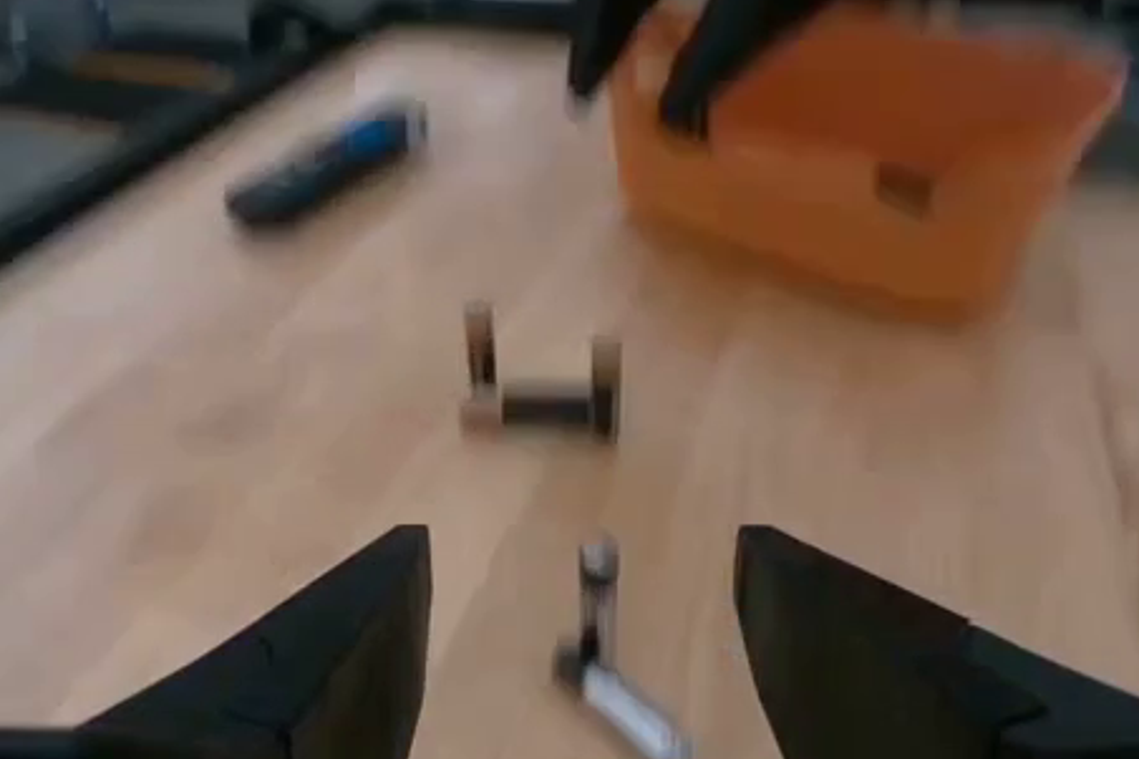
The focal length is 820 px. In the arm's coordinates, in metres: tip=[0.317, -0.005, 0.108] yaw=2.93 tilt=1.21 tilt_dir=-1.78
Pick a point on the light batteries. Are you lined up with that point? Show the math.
Light batteries: at (623, 712)
Going straight down, the gripper lands: below the image
Offset right in the image ≈ 0.014 m
Offset up in the image ≈ 0.045 m
Image right, in the arm's axes = (cos(yaw), sin(yaw)) = (cos(2.93), sin(2.93)) = (-0.978, 0.210)
Image up, in the arm's axes = (-sin(yaw), cos(yaw)) = (-0.210, -0.978)
Move = offset right × image right + offset up × image up = 0.014 × (-0.978, 0.210) + 0.045 × (-0.210, -0.978) = (-0.023, -0.041) m
New position = tip + move = (0.317, -0.005) + (-0.023, -0.041) = (0.294, -0.046) m
Distance to move = √((-0.023)² + (-0.041)²) = 0.047 m
Lined up (within 0.02 m)? 0.047 ≥ 0.02, so no
